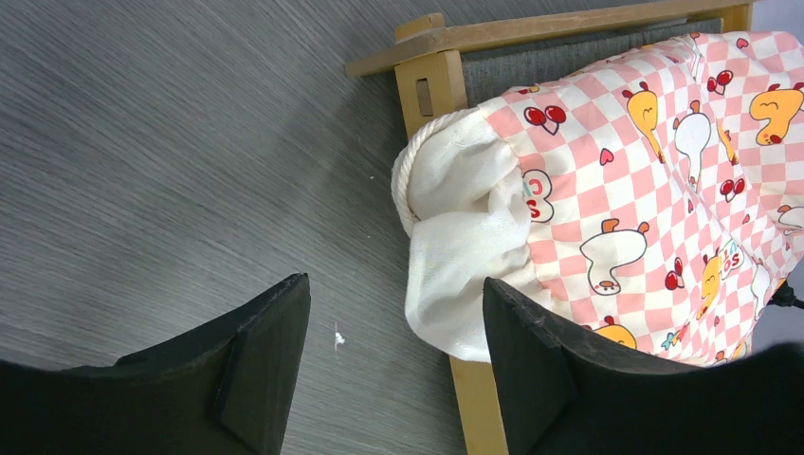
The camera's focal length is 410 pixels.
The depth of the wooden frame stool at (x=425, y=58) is 22.3cm.
